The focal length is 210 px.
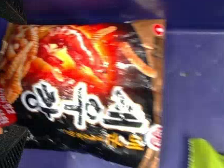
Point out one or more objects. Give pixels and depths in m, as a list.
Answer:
- snack bag (89, 60): 0.216 m

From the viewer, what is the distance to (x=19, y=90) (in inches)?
8.96

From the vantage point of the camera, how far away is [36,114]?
223 millimetres

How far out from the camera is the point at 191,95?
23.5 cm

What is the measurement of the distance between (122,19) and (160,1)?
0.175ft

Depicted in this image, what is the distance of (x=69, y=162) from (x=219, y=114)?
0.583 ft

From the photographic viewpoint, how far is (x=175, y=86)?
0.240 m

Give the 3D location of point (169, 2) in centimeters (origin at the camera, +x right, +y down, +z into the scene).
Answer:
(5.8, -8.4, 20.6)

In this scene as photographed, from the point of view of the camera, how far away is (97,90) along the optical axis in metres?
0.210

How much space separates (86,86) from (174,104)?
0.338ft

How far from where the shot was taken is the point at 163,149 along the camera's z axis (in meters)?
0.228

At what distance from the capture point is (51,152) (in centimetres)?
24.8

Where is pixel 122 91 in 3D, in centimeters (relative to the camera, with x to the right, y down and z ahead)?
(1.0, 0.7, 20.7)

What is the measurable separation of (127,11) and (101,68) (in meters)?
0.072

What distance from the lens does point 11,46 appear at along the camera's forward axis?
24.5 cm
